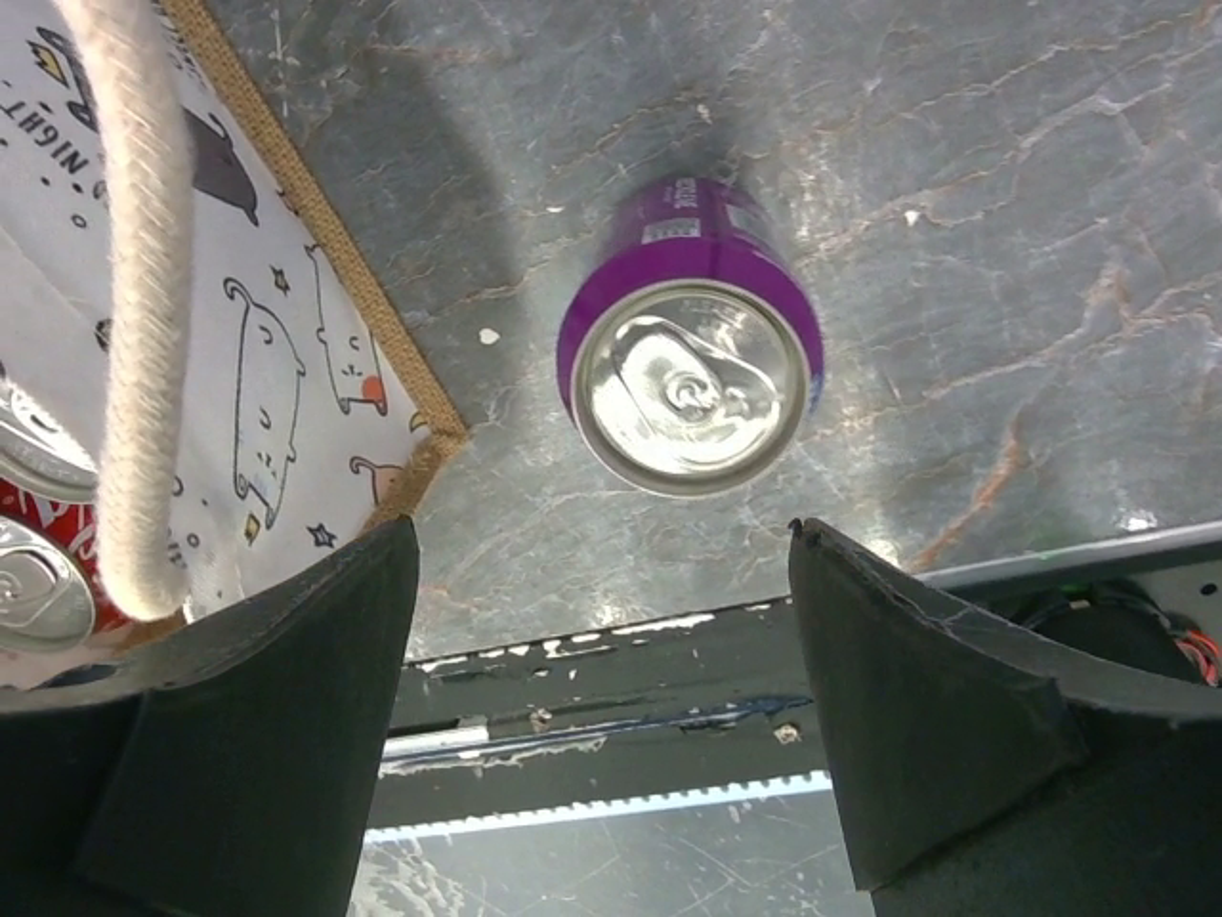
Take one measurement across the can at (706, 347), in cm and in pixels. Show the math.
Actual size ≈ 5.9 cm
Edges: (582, 285), (814, 401)
Size in the image = √((814 − 582)² + (401 − 285)²) = 259 px
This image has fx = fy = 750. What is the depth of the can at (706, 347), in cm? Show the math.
Distance from the camera = focal length × actual size / size in the image = 750 × 5.9 / 259 = 17.1 cm
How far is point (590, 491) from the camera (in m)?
0.32
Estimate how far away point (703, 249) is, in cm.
16.4
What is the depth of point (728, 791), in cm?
39.6
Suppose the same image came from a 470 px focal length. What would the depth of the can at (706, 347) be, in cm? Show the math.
Distance from the camera = focal length × actual size / size in the image = 470 × 5.9 / 259 = 10.7 cm
